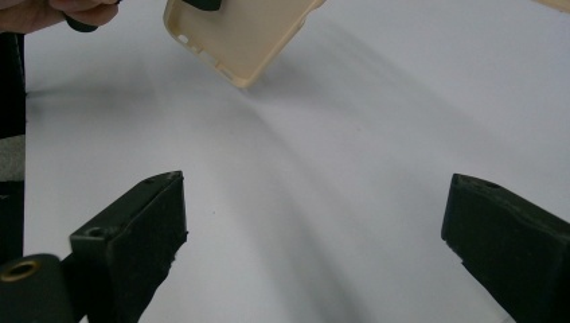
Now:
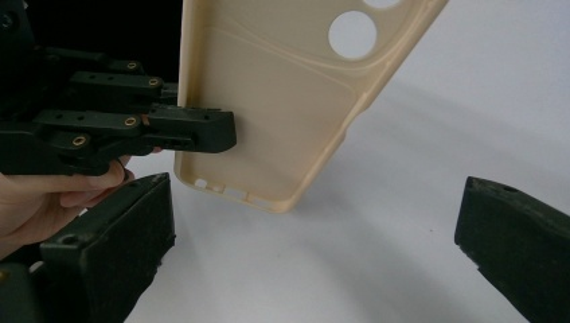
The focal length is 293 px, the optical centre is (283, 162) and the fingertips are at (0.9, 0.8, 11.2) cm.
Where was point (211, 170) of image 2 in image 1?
[193, 28]
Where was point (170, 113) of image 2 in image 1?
out of view
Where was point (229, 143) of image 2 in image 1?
[215, 4]
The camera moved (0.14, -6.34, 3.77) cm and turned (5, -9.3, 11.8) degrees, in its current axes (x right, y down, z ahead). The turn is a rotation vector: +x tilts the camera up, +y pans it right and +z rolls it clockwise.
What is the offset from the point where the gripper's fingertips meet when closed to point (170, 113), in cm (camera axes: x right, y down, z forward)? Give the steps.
In image 1: out of view, so can't triangulate
Depth ~ 13.4 cm
Right of the camera = (x - centre x) * depth / focal length = (170 - 283) * 13.4 / 293 = -5.2 cm
Down from the camera = (y - centre y) * depth / focal length = (113 - 162) * 13.4 / 293 = -2.2 cm
Offset = (right, down, depth) - fingertips = (-5.2, -2.2, 13.4) - (0.9, 0.8, 11.2) = (-6.1, -3.0, 2.2) cm
If I closed now, would that point be between the fingertips? no
